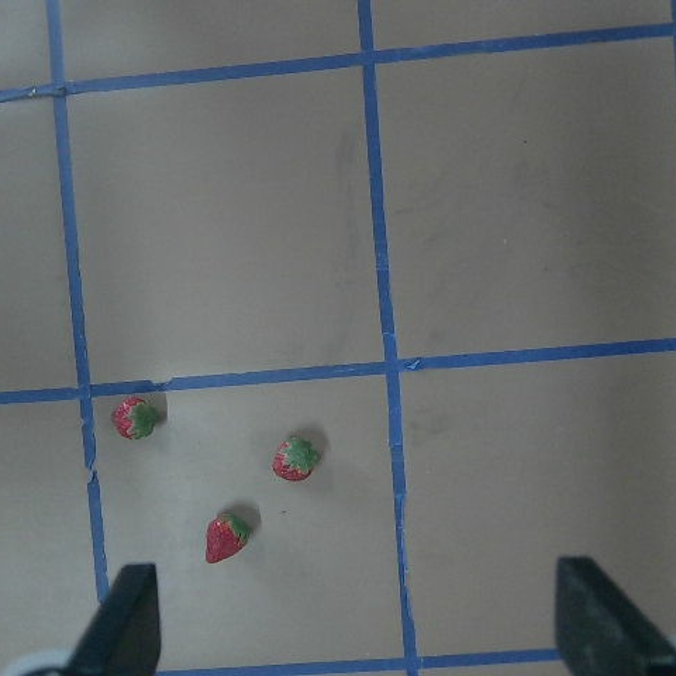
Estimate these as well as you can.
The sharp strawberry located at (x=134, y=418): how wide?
Roughly 3.2 cm.
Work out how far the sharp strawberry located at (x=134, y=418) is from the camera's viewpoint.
Roughly 49.6 cm from the viewpoint.
